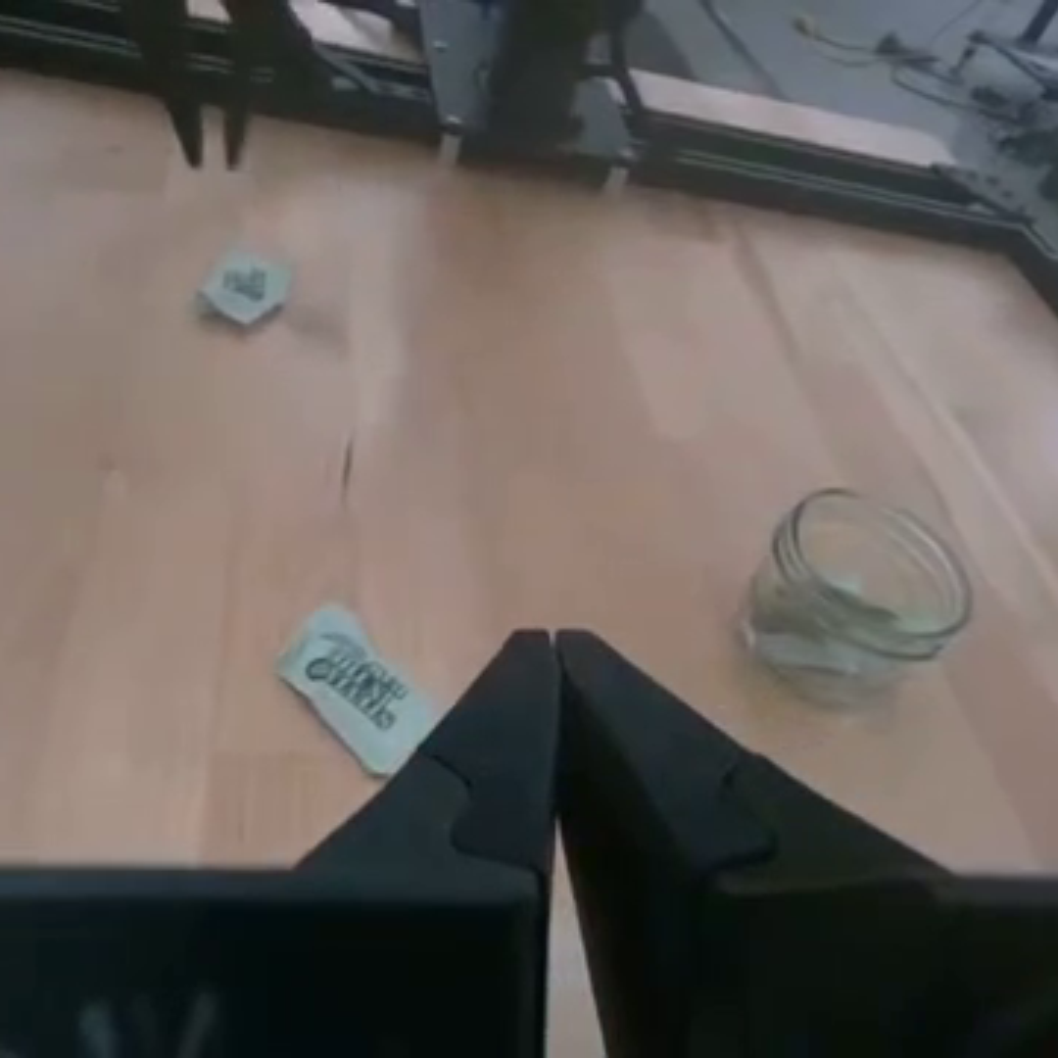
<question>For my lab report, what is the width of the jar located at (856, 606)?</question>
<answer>Something like 2.6 in.</answer>
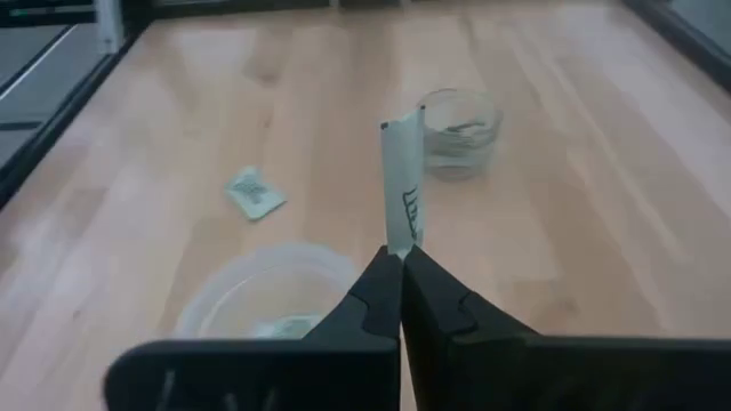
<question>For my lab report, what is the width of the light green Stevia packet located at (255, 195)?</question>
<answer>Something like 1.2 in.</answer>
